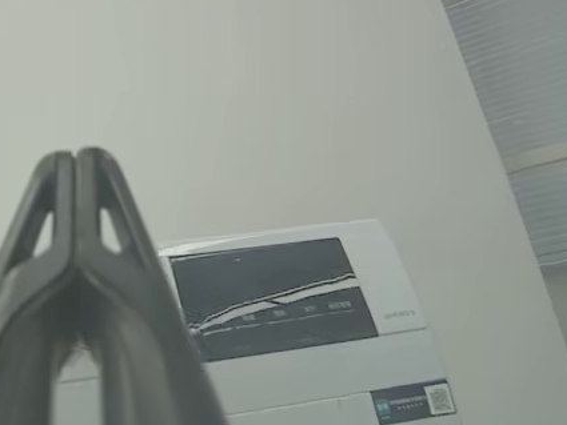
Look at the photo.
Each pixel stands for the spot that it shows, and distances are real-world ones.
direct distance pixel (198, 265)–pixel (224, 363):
0.079 m
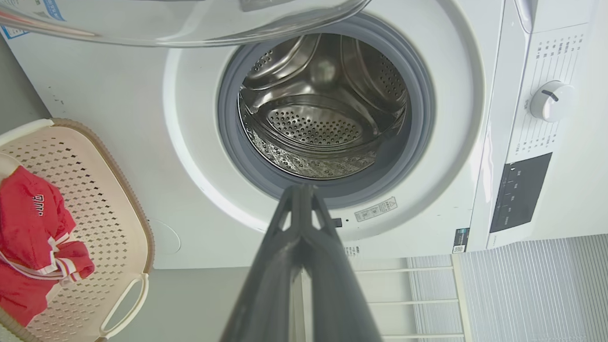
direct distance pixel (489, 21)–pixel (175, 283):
0.912 m
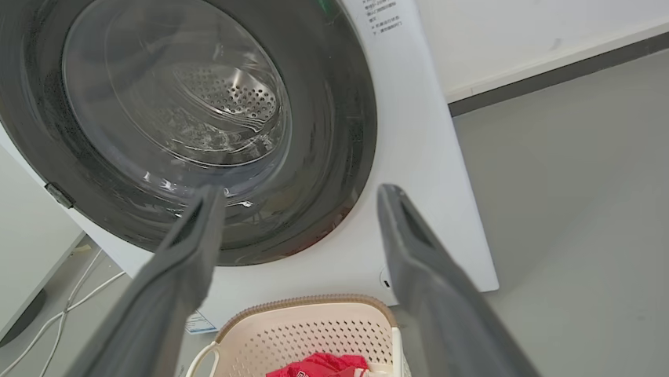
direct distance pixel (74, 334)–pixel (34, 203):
0.503 m
